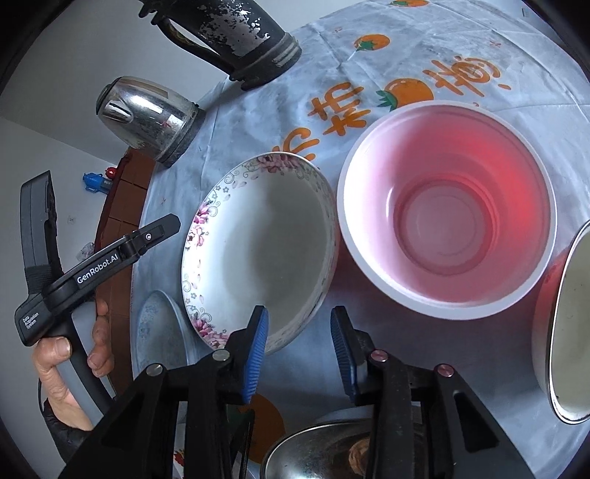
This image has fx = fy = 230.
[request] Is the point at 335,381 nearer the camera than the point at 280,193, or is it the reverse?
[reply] The point at 335,381.
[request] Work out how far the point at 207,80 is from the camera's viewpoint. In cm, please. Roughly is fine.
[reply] Approx. 125 cm.
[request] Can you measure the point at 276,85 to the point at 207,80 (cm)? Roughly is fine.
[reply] Approx. 160 cm.
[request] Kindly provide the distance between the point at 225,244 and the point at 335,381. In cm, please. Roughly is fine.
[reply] Approx. 17 cm.
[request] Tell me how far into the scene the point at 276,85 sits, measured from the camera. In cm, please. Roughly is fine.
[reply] Approx. 27 cm.
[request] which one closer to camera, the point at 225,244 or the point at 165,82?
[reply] The point at 225,244.
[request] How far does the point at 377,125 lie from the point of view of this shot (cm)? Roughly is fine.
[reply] Approx. 11 cm.
